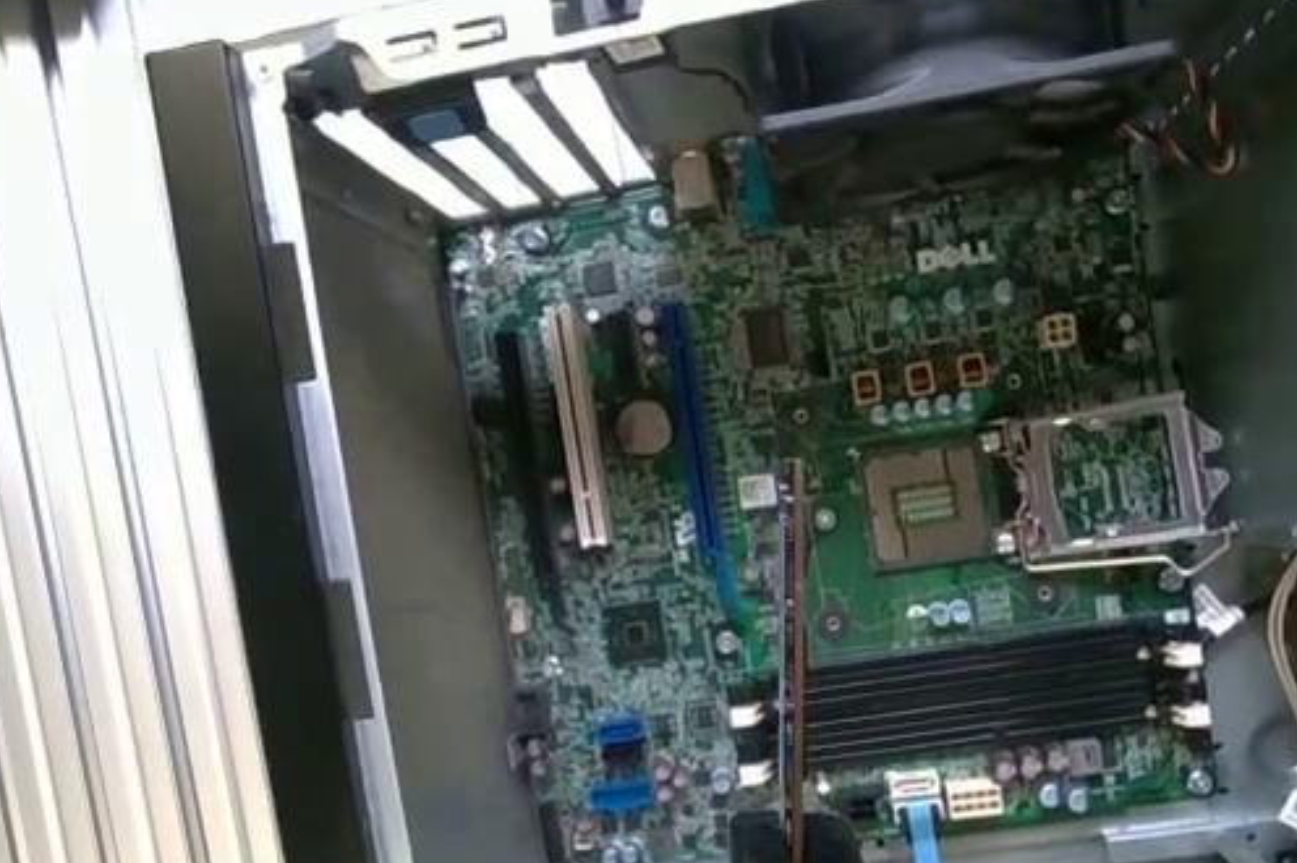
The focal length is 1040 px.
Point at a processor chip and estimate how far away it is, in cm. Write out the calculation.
Location: (929, 513)
Edges: (869, 514), (985, 497)
Size in pixels = √((985 - 869)² + (514 - 497)²) = 117 px
Physical size ≈ 4.1 cm
Depth = focal length × physical size / size in pixels = 1040 × 4.1 / 117 = 36.4 cm
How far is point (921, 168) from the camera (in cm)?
28.2
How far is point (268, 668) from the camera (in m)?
0.229
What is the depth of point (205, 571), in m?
0.409
